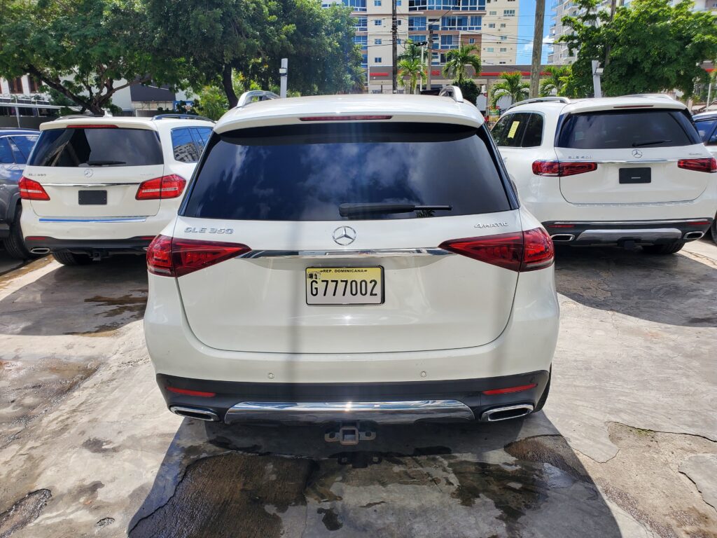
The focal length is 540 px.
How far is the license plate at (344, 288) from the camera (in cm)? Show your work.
Opposite edges: (305, 287), (383, 286)
True size ≈ 31.5 cm
Size in the image = √((383 − 305)² + (287 − 286)²) = 78 px
Distance = focal length × true size ÷ size in the image = 540 × 31.5 ÷ 78 = 218.1 cm
